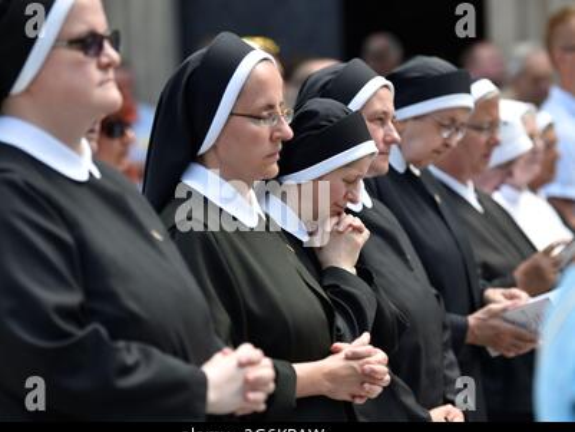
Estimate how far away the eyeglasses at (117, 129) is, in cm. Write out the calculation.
Edge pixels: (100, 127), (131, 127)
Actual size ≈ 13.7 cm
Size in pixels = 131 - 100 = 31 px
Focal length ≈ 3270 px
Distance = focal length * actual size / size in pixels = 3270 * 13.7 / 31 = 1445.1 cm
